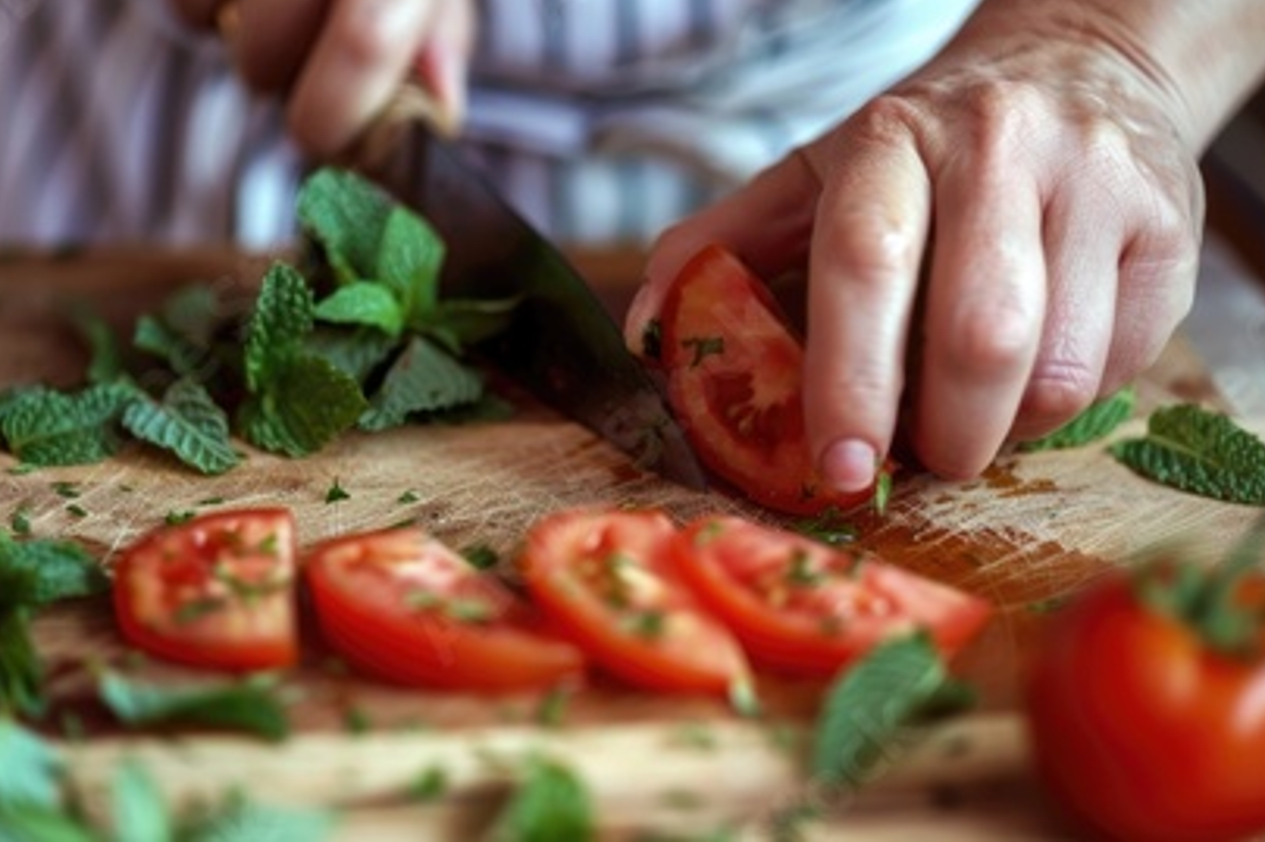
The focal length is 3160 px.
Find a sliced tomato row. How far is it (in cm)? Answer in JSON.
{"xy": [543, 636], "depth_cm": 63.7}
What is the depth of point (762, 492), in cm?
70.7
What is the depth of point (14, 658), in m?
0.64
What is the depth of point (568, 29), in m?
0.91
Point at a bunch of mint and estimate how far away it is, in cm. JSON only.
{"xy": [267, 352], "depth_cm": 75.0}
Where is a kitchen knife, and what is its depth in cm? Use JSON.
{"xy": [530, 273], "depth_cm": 78.3}
